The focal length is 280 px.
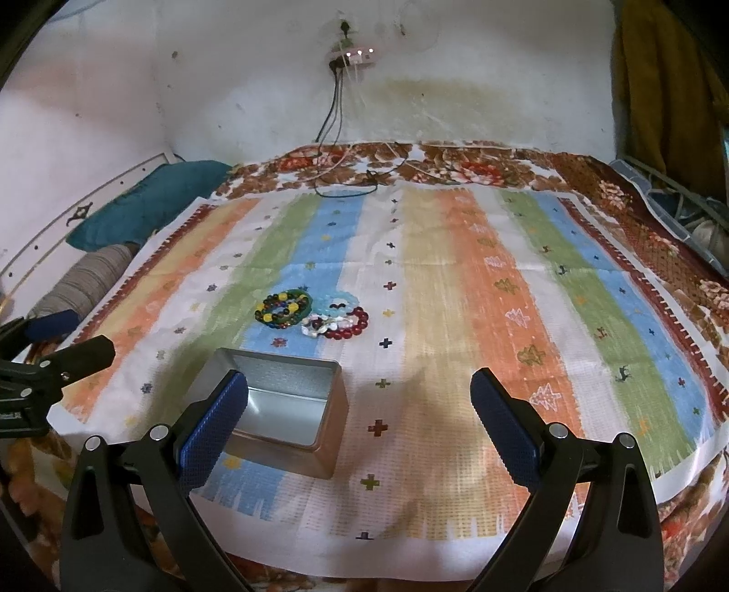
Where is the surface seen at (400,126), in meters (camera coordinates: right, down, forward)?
(0.140, -0.655, 0.924)

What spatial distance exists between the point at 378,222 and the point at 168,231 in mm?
670

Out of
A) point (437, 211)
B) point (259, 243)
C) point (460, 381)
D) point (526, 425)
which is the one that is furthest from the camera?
point (437, 211)

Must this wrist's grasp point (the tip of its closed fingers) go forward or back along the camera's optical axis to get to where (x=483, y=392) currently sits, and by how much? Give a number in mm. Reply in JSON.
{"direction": "back", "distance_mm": 29}

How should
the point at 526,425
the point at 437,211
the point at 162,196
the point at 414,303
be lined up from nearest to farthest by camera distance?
1. the point at 526,425
2. the point at 414,303
3. the point at 437,211
4. the point at 162,196

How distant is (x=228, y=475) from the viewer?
21.2 cm

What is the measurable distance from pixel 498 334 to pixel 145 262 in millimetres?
850

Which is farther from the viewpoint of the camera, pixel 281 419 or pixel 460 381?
pixel 460 381

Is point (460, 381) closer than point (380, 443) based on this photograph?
No

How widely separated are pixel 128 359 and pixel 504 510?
54.7cm

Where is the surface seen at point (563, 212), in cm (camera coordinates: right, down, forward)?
(56.6, -24.3, 62.1)

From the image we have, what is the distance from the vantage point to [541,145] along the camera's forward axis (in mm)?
853

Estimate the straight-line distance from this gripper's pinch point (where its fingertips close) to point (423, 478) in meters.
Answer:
0.16

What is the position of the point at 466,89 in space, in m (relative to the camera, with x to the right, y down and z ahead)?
(0.386, -0.782, 0.781)

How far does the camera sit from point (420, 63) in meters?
0.75

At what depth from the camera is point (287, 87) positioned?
851mm

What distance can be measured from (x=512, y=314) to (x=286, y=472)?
349 millimetres

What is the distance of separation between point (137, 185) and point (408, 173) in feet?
3.52

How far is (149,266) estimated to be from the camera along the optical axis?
0.59 m

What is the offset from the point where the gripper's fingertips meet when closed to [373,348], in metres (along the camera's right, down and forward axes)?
(0.011, 0.025, 0.213)

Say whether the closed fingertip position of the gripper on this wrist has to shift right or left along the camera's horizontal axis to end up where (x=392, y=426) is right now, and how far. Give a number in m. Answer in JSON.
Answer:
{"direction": "right", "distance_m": 0.027}

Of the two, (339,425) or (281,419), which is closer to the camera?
(339,425)

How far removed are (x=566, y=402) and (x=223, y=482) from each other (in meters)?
0.37

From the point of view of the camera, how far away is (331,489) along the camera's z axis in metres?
0.20

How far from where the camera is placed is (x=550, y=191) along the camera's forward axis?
72.0 centimetres

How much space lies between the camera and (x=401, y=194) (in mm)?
711

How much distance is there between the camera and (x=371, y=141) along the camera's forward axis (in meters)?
0.97
